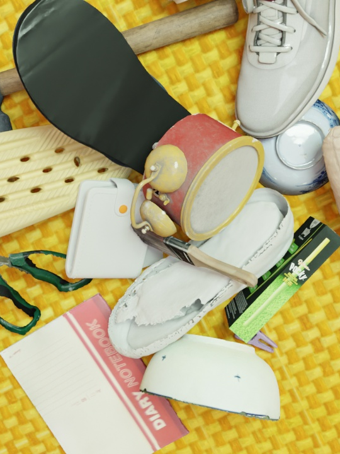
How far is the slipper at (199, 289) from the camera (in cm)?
64.5
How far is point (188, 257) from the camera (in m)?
0.598
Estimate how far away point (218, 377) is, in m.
0.603
